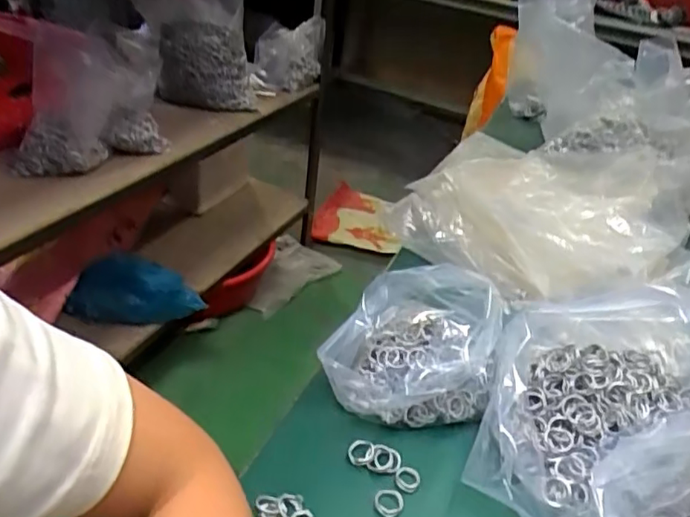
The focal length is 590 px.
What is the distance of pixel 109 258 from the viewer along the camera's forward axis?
1206 mm

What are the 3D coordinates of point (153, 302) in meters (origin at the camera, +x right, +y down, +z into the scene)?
(-0.399, 0.092, 1.223)

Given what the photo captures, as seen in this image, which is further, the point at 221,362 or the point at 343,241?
the point at 343,241

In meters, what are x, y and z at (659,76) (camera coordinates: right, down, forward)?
(0.561, -0.325, 1.047)

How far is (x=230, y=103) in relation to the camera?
1.245m

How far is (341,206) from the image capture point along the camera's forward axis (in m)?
2.002

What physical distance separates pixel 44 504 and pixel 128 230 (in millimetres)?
1259

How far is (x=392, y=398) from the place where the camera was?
1.592 feet

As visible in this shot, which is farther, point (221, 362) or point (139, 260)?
point (221, 362)

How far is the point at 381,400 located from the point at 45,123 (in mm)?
822

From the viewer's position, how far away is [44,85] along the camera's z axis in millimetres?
1039

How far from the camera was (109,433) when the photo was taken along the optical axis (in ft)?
0.904

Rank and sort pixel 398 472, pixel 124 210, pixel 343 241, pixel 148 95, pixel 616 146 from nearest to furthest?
pixel 398 472, pixel 616 146, pixel 148 95, pixel 124 210, pixel 343 241

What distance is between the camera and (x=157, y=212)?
152.6 cm

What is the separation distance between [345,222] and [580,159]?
1075 mm

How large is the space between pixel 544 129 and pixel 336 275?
865mm

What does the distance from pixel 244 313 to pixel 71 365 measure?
132.3cm

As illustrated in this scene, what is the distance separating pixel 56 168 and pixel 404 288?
0.735 metres

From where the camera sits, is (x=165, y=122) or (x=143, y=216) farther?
(x=143, y=216)

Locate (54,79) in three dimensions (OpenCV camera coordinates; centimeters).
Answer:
(-50.1, -31.0, 101.3)

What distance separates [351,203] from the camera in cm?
201.1

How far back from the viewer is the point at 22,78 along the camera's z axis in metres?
1.077

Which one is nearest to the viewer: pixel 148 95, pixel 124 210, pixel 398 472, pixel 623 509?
pixel 623 509
